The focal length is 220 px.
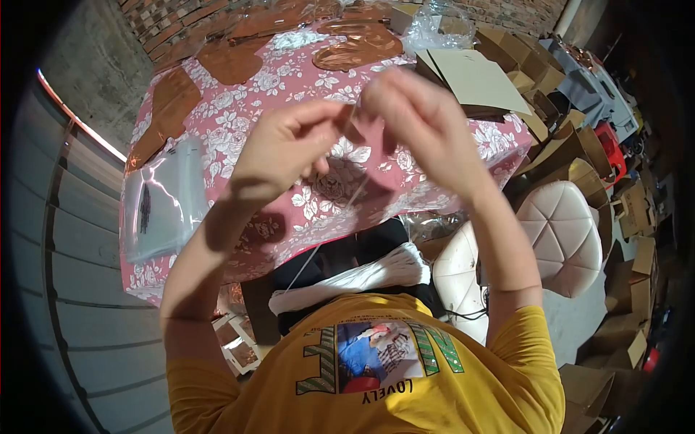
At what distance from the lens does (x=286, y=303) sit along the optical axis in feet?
1.597

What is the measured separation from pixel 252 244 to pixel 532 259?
391mm

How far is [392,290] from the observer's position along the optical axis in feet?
1.577

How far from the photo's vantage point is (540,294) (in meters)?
0.193

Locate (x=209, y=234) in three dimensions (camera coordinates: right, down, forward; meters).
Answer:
(-0.131, 0.024, 0.175)

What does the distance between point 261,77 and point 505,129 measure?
56.1 cm

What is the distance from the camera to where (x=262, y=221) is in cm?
31.5

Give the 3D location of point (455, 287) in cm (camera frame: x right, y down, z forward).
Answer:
(31.4, 23.5, 58.8)

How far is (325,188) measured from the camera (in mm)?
333

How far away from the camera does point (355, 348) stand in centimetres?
21.4

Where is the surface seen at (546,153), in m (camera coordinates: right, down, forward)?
(1.041, -0.301, 0.812)

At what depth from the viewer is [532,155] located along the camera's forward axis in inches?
33.51

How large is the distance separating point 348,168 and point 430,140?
8.67 inches

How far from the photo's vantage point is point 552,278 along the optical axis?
0.514 metres

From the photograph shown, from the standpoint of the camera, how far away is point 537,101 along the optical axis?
1137 mm
